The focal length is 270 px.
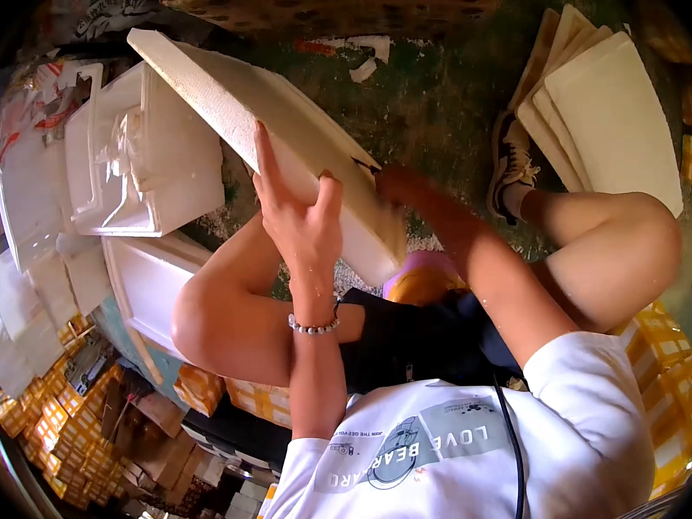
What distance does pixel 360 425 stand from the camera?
12.33 inches

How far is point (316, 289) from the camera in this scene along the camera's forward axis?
0.29 m

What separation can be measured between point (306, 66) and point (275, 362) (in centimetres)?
69.8

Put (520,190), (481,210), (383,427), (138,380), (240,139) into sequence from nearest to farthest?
(240,139) < (383,427) < (520,190) < (481,210) < (138,380)

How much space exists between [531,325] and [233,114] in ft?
1.29

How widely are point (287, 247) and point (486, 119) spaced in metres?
0.61

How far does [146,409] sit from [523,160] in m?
3.13

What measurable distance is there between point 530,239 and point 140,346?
1.61 m

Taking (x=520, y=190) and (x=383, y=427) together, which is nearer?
(x=383, y=427)

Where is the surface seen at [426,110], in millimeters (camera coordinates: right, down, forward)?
(199, -371, 566)

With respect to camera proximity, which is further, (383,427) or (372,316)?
(372,316)

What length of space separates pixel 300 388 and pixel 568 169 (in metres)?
0.69

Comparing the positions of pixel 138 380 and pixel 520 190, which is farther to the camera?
pixel 138 380

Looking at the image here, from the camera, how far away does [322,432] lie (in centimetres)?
31.3

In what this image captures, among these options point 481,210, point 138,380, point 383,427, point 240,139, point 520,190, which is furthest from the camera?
point 138,380

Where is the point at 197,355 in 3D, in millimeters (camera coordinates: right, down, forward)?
(-190, 122, 284)

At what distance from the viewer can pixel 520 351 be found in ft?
0.74

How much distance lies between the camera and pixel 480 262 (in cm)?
29.8

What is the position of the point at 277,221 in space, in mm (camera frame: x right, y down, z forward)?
(-71, -40, 267)

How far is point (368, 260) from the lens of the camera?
0.964 feet

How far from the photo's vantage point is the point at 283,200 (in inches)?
10.23

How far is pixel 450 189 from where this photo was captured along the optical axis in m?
0.65

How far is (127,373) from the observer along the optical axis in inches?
66.31
